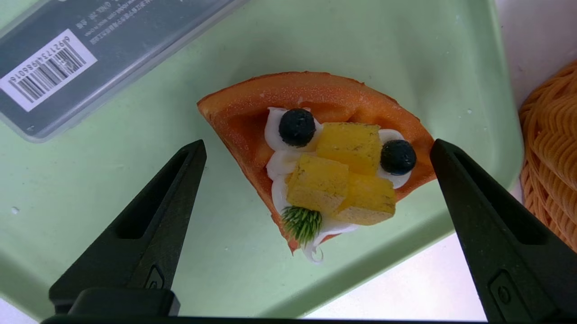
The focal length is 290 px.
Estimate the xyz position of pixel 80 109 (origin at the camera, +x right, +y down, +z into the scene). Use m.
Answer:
(-0.080, -0.021, 0.110)

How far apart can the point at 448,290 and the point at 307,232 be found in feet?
0.519

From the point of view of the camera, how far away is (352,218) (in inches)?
4.12

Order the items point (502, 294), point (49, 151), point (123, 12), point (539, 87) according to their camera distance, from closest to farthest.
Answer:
point (502, 294) → point (123, 12) → point (49, 151) → point (539, 87)

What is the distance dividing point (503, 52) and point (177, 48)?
0.482 feet

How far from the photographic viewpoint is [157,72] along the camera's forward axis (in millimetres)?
124

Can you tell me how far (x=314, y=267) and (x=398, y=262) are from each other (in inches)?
2.02

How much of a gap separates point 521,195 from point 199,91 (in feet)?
0.668

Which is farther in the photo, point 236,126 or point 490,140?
point 490,140

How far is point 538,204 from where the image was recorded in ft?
0.565

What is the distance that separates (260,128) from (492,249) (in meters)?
0.080

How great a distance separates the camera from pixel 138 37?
10.4 cm

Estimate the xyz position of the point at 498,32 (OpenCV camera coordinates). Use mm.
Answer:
(94, -60, 131)

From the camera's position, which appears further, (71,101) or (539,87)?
(539,87)

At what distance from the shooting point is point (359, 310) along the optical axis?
0.201m

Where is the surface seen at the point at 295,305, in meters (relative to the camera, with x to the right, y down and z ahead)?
(0.003, 0.089, 0.184)

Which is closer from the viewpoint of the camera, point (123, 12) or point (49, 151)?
point (123, 12)

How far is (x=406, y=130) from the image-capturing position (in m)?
0.113

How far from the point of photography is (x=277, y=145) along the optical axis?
103 millimetres

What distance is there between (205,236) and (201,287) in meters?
0.035

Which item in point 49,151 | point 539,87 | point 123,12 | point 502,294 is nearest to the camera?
point 502,294

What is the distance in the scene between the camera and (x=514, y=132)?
0.155 m

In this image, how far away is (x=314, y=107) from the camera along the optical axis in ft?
0.344
